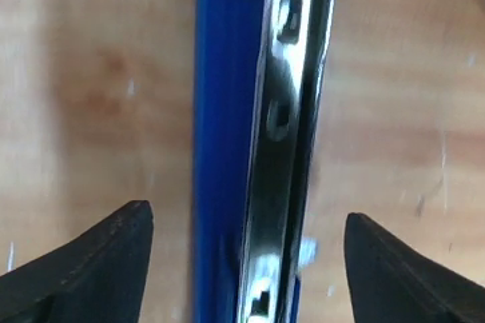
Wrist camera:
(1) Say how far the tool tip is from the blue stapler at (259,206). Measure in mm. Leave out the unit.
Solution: 15
